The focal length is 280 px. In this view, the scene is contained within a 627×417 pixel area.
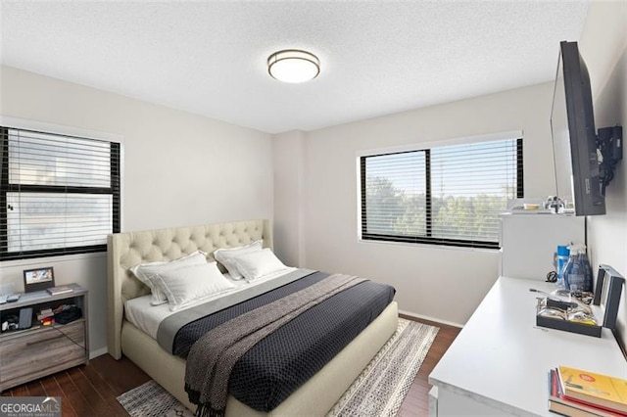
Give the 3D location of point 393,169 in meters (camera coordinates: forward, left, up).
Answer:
(3.56, -1.03, 0.50)

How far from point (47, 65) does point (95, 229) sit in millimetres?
1397

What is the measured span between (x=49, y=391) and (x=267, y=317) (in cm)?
171

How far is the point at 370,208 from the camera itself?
376cm

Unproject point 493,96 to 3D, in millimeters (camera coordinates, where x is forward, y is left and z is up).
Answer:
(2801, -1829, 1141)

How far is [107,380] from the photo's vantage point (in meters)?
2.20

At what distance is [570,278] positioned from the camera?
1.57m

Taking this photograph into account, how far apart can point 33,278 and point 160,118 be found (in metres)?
1.83

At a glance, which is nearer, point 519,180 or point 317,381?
point 317,381

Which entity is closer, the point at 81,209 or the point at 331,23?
the point at 331,23

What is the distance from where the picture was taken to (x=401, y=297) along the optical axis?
343 cm

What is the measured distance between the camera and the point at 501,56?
6.79ft

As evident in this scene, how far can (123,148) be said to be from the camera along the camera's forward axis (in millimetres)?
2742

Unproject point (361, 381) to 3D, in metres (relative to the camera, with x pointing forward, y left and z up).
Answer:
(2.17, -0.38, -1.36)

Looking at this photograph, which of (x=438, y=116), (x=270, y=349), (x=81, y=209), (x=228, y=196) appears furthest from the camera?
(x=228, y=196)

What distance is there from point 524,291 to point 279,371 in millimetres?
1556

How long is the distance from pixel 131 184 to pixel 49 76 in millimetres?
1059

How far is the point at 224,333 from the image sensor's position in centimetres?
185

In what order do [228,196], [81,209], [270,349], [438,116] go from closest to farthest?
1. [270,349]
2. [81,209]
3. [438,116]
4. [228,196]

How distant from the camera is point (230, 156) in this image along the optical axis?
3764 mm

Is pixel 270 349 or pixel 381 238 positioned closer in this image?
pixel 270 349

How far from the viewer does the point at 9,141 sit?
218 centimetres

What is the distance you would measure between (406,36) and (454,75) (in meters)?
0.84
